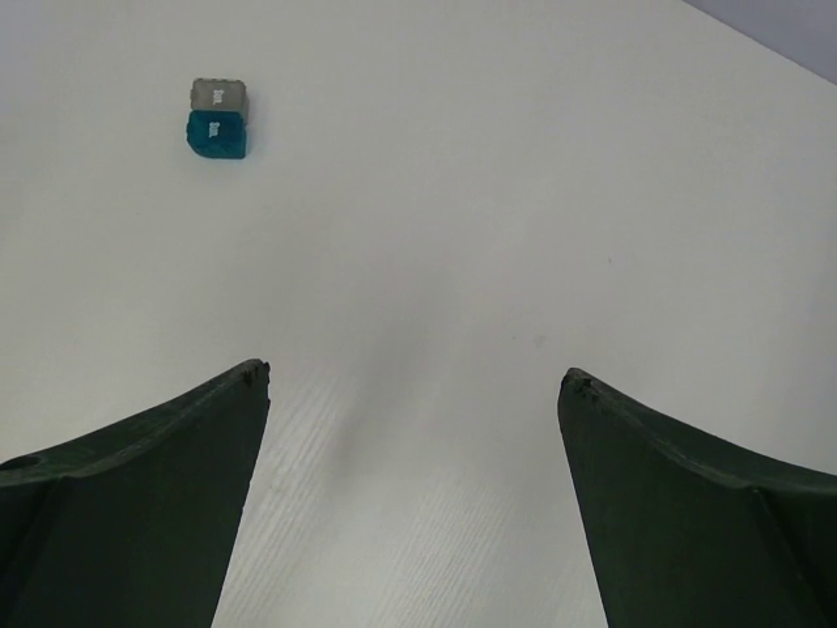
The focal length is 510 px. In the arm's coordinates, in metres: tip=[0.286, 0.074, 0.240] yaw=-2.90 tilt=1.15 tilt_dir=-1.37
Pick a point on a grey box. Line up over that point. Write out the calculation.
Grey box: at (213, 94)
Where the gripper would land: (383, 424)
Offset right in the picture ≈ -0.137 m
Offset up in the picture ≈ 0.240 m
Picture right, in the arm's axes = (cos(yaw), sin(yaw)) = (cos(-2.90), sin(-2.90)) = (-0.971, -0.239)
Picture up, in the arm's axes = (-sin(yaw), cos(yaw)) = (0.239, -0.971)
Move = offset right · picture right + offset up · picture up = -0.137 · (-0.971, -0.239) + 0.240 · (0.239, -0.971) = (0.190, -0.200) m
Goal = tip + move = (0.286, 0.074) + (0.190, -0.200) = (0.476, -0.126) m
Distance to move = √(0.190² + (-0.200)²) = 0.276 m
Lined up before moving (within 0.02 m)? 0.276 ≥ 0.02, so no
